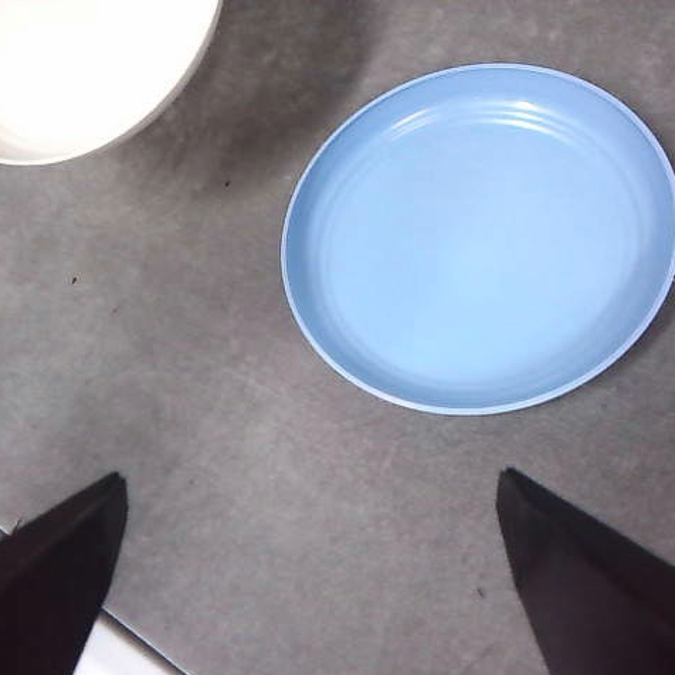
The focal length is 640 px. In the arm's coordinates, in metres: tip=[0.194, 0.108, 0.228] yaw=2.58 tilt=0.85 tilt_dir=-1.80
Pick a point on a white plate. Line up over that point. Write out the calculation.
White plate: pixel (60, 71)
Going straight down, the gripper lands at: (461, 570)
Error right in the image ≈ -0.198 m
Error up in the image ≈ 0.274 m
Image right, in the arm's axes = (cos(yaw), sin(yaw)) = (cos(2.58), sin(2.58)) = (-0.846, 0.533)
Image up, in the arm's axes = (-sin(yaw), cos(yaw)) = (-0.533, -0.846)
Move = error right × image right + error up × image up = -0.198 × (-0.846, 0.533) + 0.274 × (-0.533, -0.846) = (0.021, -0.337) m
Goal = tip + move = (0.194, 0.108) + (0.021, -0.337) = (0.215, -0.229) m
Distance to move = √(0.021² + (-0.337)²) = 0.338 m
Lined up before moving (within 0.02 m)? 0.338 ≥ 0.02, so no
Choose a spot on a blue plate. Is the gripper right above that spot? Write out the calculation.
Blue plate: pixel (482, 238)
Going straight down, the gripper lands at: (461, 570)
Error right in the image ≈ 0.027 m
Error up in the image ≈ 0.169 m
Image right, in the arm's axes = (cos(yaw), sin(yaw)) = (cos(2.58), sin(2.58)) = (-0.846, 0.533)
Image up, in the arm's axes = (-sin(yaw), cos(yaw)) = (-0.533, -0.846)
Move = error right × image right + error up × image up = 0.027 × (-0.846, 0.533) + 0.169 × (-0.533, -0.846) = (-0.113, -0.129) m
Goal = tip + move = (0.194, 0.108) + (-0.113, -0.129) = (0.081, -0.021) m
Distance to move = √((-0.113)² + (-0.129)²) = 0.171 m
Lined up (within 0.02 m)? 0.171 ≥ 0.02, so no
